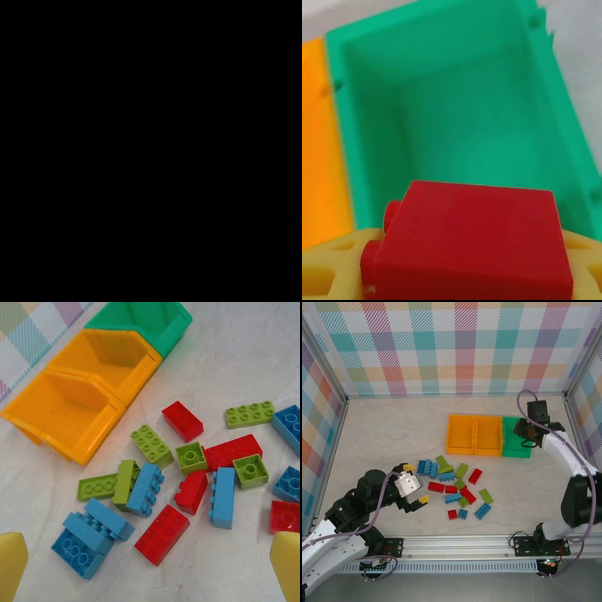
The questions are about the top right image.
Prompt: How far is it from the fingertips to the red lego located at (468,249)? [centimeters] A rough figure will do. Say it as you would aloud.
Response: Four centimetres

